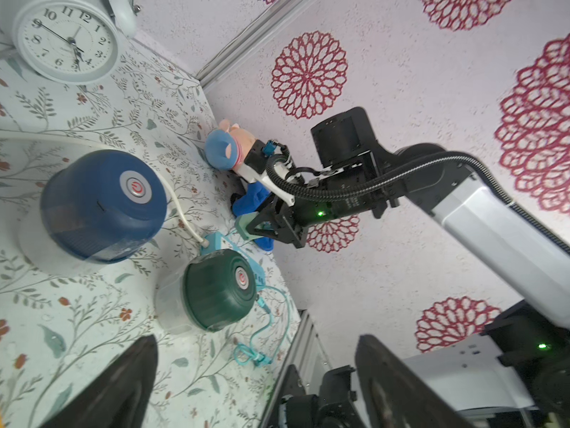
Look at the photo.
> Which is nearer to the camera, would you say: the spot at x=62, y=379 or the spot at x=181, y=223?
the spot at x=62, y=379
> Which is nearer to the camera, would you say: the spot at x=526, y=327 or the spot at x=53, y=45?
the spot at x=53, y=45
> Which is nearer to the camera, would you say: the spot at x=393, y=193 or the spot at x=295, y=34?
the spot at x=393, y=193
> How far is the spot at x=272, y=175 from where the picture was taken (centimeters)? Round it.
31 cm
